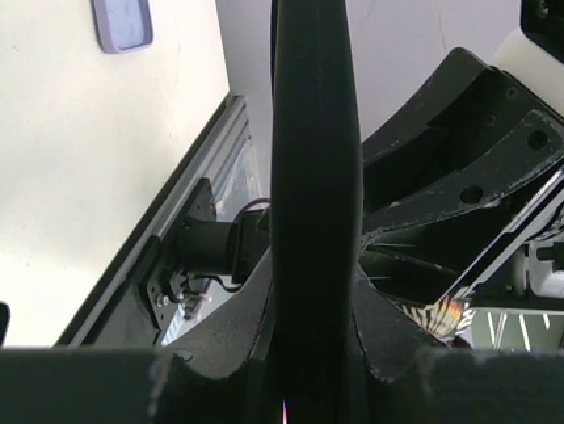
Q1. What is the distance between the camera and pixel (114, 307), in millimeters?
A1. 468mm or so.

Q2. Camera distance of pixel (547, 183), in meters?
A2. Its depth is about 0.195m.

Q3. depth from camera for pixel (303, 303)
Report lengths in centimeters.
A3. About 7.8cm.

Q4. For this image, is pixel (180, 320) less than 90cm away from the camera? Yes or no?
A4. yes

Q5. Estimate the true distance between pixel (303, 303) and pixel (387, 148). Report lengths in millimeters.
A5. Roughly 158mm.

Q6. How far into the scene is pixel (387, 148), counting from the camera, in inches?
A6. 8.8in, roughly.

